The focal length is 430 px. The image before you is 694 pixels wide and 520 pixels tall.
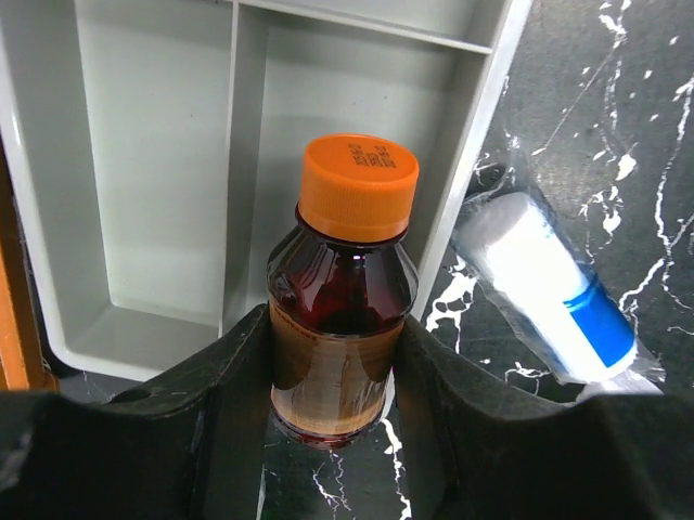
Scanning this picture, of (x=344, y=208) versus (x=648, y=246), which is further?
(x=648, y=246)

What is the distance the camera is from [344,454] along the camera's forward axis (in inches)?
9.75

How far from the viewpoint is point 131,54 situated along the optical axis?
147mm

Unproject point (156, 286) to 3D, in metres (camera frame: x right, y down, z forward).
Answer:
(-0.085, 0.011, 0.197)

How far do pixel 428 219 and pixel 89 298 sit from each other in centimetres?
15.1

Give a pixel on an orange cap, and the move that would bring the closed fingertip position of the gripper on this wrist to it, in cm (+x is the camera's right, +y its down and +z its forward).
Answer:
(358, 190), offset (0.6, -3.5, -5.6)

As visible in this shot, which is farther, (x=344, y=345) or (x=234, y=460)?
(x=344, y=345)

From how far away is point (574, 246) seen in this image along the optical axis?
154 millimetres

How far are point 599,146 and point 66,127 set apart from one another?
190mm

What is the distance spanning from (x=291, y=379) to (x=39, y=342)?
0.16 m

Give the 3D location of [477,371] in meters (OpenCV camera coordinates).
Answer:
(0.029, 0.023, 0.090)

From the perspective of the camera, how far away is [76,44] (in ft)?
0.48

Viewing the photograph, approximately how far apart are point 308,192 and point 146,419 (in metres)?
0.06

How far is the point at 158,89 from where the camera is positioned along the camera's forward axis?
0.15m

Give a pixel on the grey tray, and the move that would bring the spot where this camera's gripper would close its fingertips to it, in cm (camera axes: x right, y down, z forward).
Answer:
(152, 217), offset (-7.7, -3.8, 3.0)

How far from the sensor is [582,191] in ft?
0.51

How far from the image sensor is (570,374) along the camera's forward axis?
0.548 ft

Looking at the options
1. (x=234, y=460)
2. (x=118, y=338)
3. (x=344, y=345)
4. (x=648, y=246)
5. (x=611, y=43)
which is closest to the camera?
(x=234, y=460)

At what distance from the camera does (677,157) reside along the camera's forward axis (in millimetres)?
148
